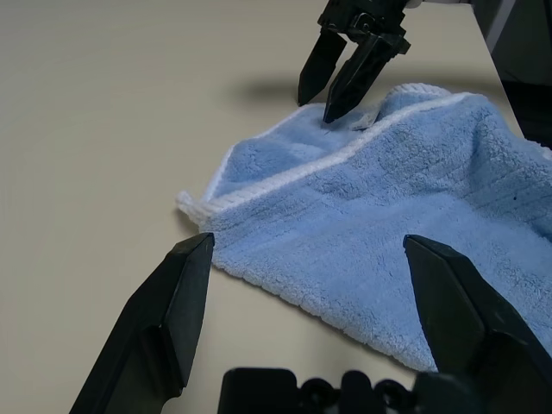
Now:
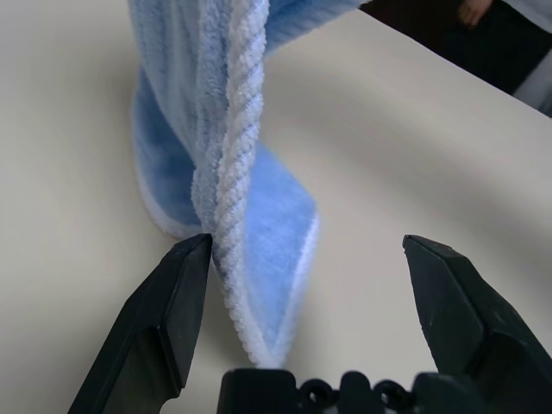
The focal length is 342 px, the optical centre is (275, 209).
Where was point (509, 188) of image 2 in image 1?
[425, 51]
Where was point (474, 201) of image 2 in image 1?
[397, 70]
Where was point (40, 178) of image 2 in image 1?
[64, 171]
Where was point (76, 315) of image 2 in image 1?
[126, 229]
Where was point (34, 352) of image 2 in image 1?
[109, 254]
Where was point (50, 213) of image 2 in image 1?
[81, 186]
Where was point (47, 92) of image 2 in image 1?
[40, 123]
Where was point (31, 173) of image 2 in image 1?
[57, 170]
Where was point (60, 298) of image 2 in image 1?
[112, 224]
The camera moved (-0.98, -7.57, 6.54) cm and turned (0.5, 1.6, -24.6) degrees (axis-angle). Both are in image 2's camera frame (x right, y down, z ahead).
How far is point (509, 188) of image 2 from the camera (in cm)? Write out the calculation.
Match in image 1: (425, 51)
Lens distortion: small
Corrected for the turn = (425, 51) rotated by (-0.5, -1.6, 24.6) degrees = (464, 130)
Parallax in y = 130 - 188 = -58 px
Pixels from centre = 130 - 209 = -79 px
Depth = (focal length · move down - pixels from centre · move ahead) / parallax = (342 · (-7.57) - (-79) · 6.54) / (-58) = (-2588.94 - (-516.66)) / (-58) = -2072.28 / (-58) = 35.7 cm
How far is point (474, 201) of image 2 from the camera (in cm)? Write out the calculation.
Match in image 1: (397, 70)
Lens distortion: small
Corrected for the turn = (397, 70) rotated by (-0.5, -1.6, 24.6) degrees = (432, 135)
Parallax in y = 135 - 201 = -66 px
Pixels from centre = 135 - 209 = -74 px
Depth = (focal length · move down - pixels from centre · move ahead) / parallax = (342 · (-7.57) - (-74) · 6.54) / (-66) = (-2588.94 - (-483.96)) / (-66) = -2104.98 / (-66) = 31.9 cm
